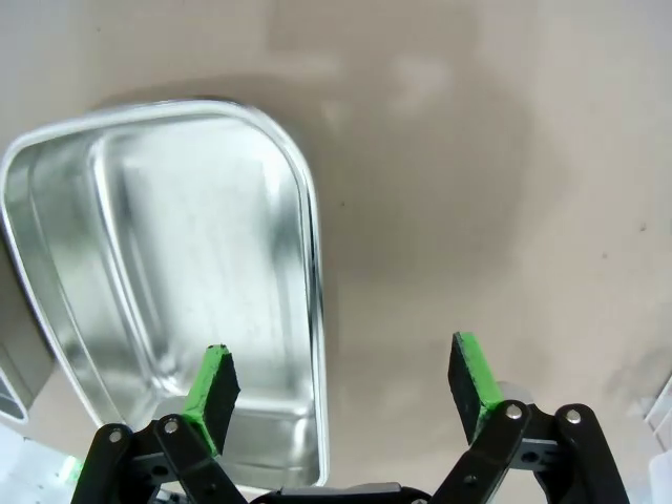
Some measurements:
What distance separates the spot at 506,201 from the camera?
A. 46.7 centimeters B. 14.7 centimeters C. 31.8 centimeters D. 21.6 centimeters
B
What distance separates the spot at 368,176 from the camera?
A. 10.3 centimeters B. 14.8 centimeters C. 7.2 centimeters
B
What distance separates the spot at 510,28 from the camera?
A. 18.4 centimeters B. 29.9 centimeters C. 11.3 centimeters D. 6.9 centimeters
C
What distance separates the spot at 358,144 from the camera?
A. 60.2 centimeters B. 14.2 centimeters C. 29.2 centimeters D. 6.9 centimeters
B
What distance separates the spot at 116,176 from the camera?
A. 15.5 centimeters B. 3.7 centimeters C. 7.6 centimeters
A
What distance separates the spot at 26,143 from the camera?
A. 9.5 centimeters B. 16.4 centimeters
A
